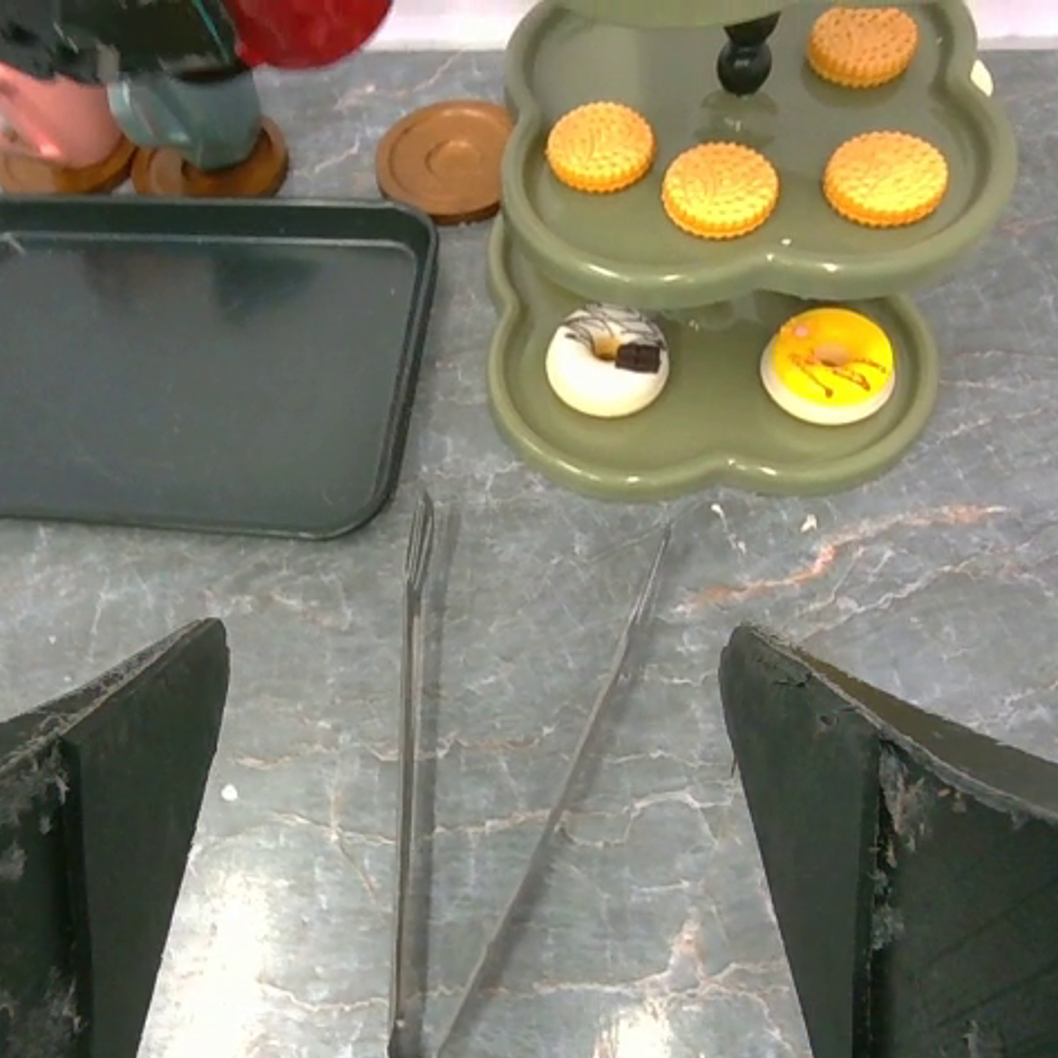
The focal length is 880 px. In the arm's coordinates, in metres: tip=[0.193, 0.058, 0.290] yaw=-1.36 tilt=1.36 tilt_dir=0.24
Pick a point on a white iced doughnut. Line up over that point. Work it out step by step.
White iced doughnut: pixel (607, 359)
Spot straight below the gripper: (538, 856)
Offset right in the image ≈ 0.049 m
Offset up in the image ≈ 0.264 m
Image right, in the arm's axes = (cos(yaw), sin(yaw)) = (cos(-1.36), sin(-1.36)) = (0.209, -0.978)
Image up, in the arm's axes = (-sin(yaw), cos(yaw)) = (0.978, 0.209)
Move = offset right × image right + offset up × image up = 0.049 × (0.209, -0.978) + 0.264 × (0.978, 0.209) = (0.268, 0.007) m
New position = tip + move = (0.193, 0.058) + (0.268, 0.007) = (0.461, 0.065) m
Distance to move = √(0.268² + 0.007²) = 0.268 m
Lined up before the move (within 0.02 m)? 0.268 ≥ 0.02, so no
